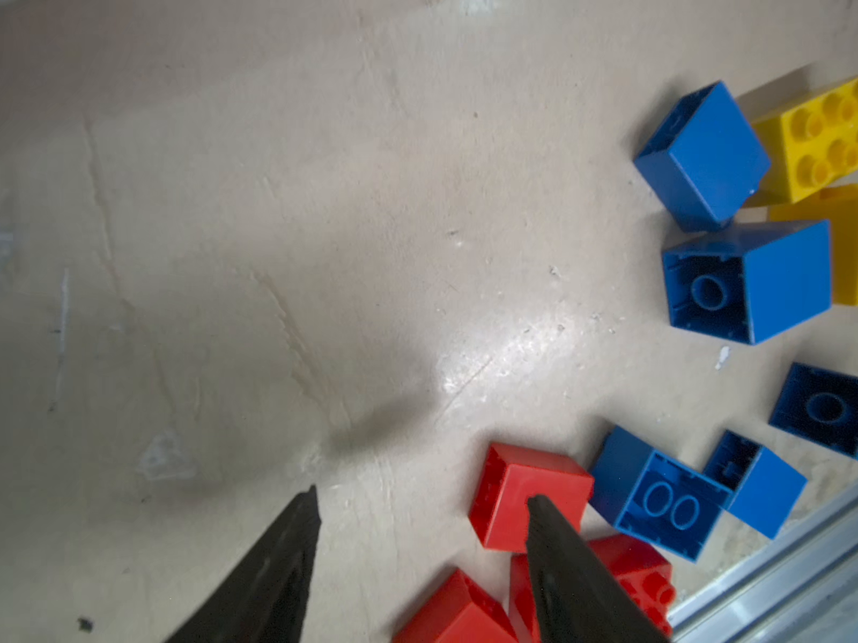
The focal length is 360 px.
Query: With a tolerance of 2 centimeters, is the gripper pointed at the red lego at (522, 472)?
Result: no
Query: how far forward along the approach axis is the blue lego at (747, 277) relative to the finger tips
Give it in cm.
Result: about 5.0 centimeters
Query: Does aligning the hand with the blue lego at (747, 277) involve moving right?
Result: yes
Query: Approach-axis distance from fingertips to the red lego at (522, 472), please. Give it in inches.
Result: about 1.2 inches
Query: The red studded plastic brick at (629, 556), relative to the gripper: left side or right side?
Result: right
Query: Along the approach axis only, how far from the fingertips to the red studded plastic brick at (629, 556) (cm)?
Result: about 2.9 centimeters
